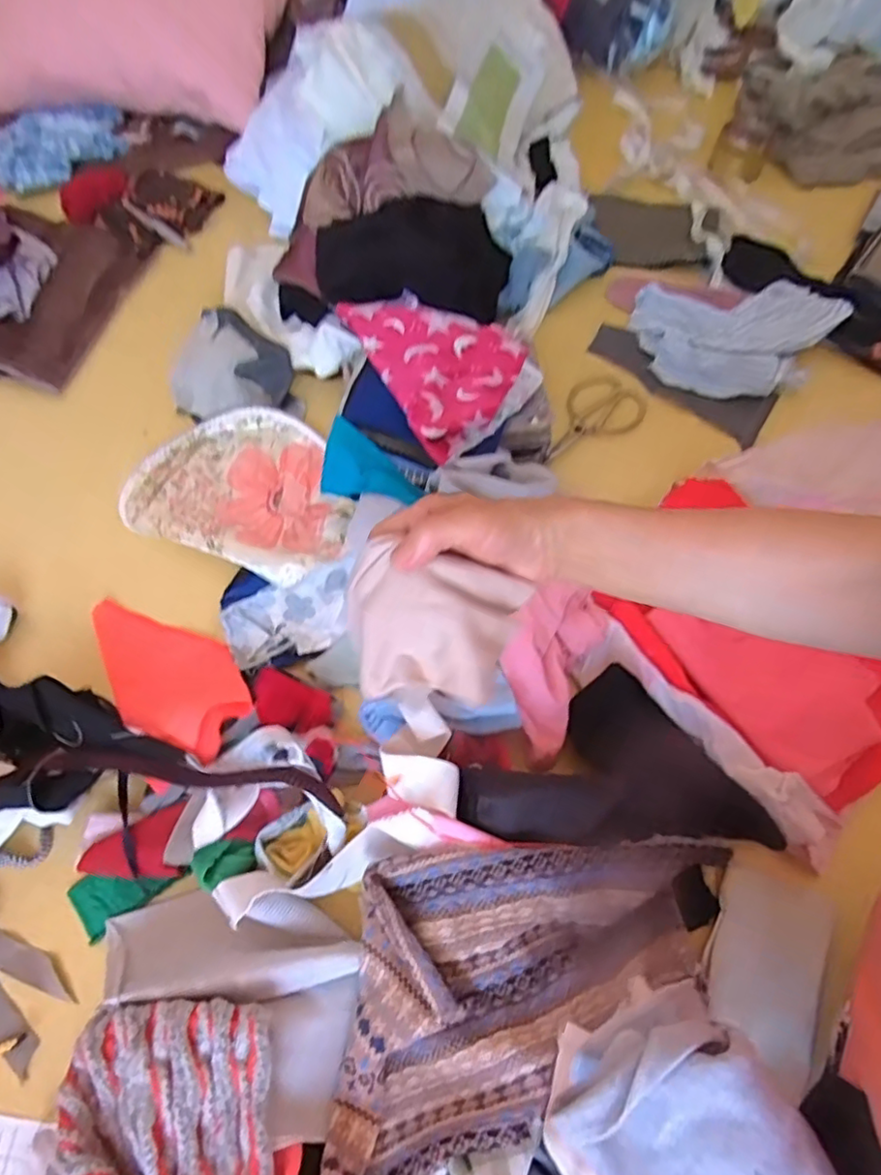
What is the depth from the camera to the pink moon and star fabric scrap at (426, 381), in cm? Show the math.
Edge pixels: (342, 303), (446, 462)
True size across the view ≈ 21.1 cm
Size in the image = √((446 − 342)² + (462 − 303)²) = 190 px
Focal length ≈ 620 px
Depth = focal length × true size / size in the image = 620 × 21.1 / 190 = 68.9 cm
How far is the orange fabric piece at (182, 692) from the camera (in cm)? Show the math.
Edge pixels: (93, 631), (253, 709)
True size across the view ≈ 17.6 cm
Size in the image = √((253 − 93)² + (709 − 631)²) = 178 px
Depth = focal length × true size / size in the image = 620 × 17.6 / 178 = 61.3 cm
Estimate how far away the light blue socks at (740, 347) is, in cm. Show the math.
Edge pixels: (630, 316), (850, 314)
True size across the view ≈ 27.3 cm
Size in the image = √((850 − 630)² + (316 − 314)²) = 220 px
Depth = focal length × true size / size in the image = 620 × 27.3 / 220 = 76.9 cm
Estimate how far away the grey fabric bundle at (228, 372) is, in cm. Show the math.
Edge pixels: (171, 374), (294, 374)
True size across the view ≈ 15.3 cm
Size in the image = 294 − 171 = 123 px
Depth = focal length × true size / size in the image = 620 × 15.3 / 123 = 77.1 cm
